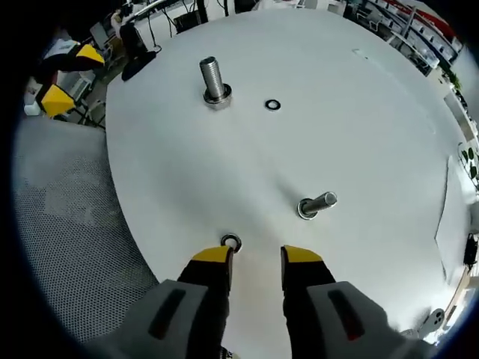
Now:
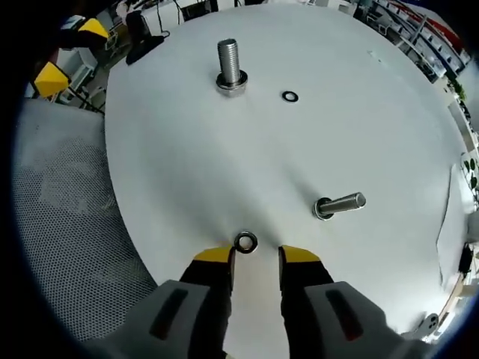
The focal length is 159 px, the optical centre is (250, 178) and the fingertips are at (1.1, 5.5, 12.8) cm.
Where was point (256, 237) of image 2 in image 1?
[239, 239]
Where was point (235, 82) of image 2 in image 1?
[220, 96]
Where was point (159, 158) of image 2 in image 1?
[157, 169]
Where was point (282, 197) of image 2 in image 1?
[267, 200]
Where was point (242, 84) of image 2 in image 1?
[227, 98]
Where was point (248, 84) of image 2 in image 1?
[232, 96]
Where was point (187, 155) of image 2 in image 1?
[181, 165]
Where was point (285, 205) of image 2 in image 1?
[270, 207]
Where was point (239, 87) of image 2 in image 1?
[225, 100]
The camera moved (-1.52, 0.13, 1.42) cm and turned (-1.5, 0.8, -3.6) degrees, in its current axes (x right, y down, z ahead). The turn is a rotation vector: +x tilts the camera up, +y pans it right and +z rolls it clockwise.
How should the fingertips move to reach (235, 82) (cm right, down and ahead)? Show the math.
In image 1: (220, 96)
Lens distortion: too large to triangulate
Depth by eye ≈ 15.0 cm
Right of the camera ≈ -1.6 cm
Down from the camera ≈ -10.5 cm
Offset = (right, down, depth) − fingertips = (-1.6, -10.5, 15.0) − (1.1, 5.5, 12.8) = (-2.7, -16.0, 2.2) cm
If I closed now, would that point be between the fingertips? no
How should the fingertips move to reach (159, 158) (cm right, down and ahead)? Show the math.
In image 1: (157, 169)
Lens distortion: too large to triangulate
Depth by eye ≈ 14.8 cm
Right of the camera ≈ -9.8 cm
Down from the camera ≈ -2.1 cm
Offset = (right, down, depth) − fingertips = (-9.8, -2.1, 14.8) − (1.1, 5.5, 12.8) = (-10.9, -7.6, 2.0) cm
If I closed now, would that point be between the fingertips? no
